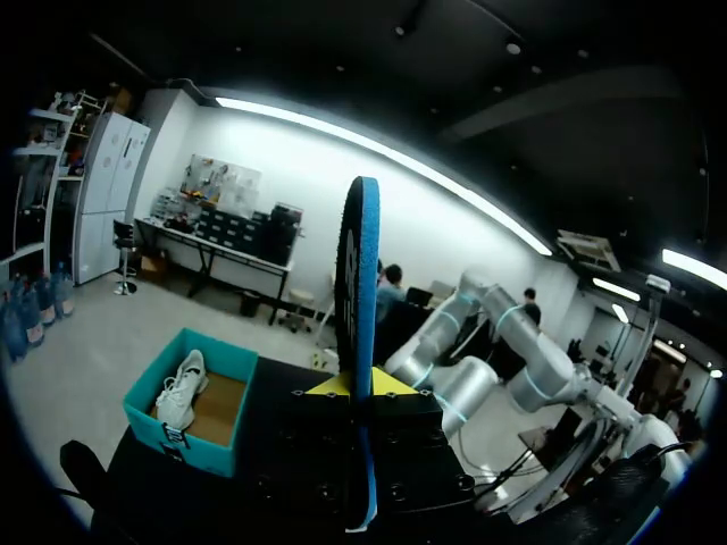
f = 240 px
Measured from the camera, the spot at pixel (441, 114) is 245 centimeters away.
Looking at the spot at pixel (173, 307) and the spot at pixel (536, 219), the one further back is the spot at pixel (536, 219).
The estimated depth of the spot at pixel (539, 267) from the camera is 414 centimeters.
The distance of the spot at pixel (539, 267) from the spot at pixel (536, 219) is about 130 centimeters.
Between the spot at pixel (535, 271) and the spot at pixel (485, 405), the one that comes first in depth is the spot at pixel (485, 405).
Looking through the camera, the spot at pixel (546, 401) is about 40 centimeters away.
